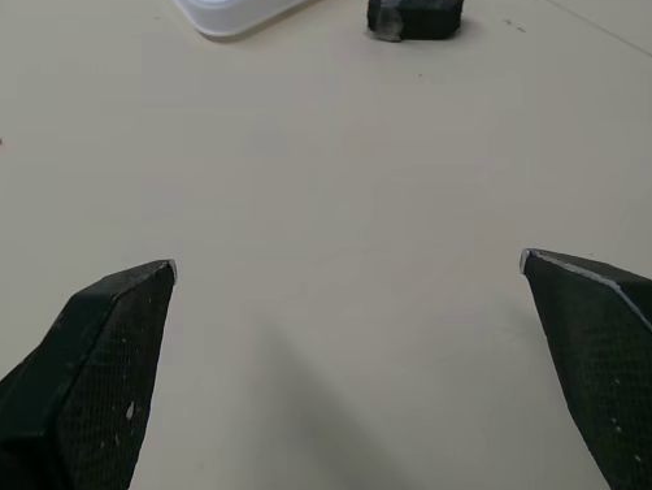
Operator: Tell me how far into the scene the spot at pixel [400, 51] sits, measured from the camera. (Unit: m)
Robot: About 0.224 meters.
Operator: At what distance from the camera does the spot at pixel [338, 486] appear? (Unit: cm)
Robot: About 13.1 centimeters.
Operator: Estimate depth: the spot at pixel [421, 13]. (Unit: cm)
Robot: About 21.0 centimeters.
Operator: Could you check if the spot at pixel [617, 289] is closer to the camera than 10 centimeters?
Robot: Yes.
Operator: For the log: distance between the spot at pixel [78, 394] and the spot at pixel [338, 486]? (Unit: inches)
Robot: About 3.5 inches.
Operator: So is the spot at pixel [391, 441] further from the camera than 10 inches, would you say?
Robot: No.
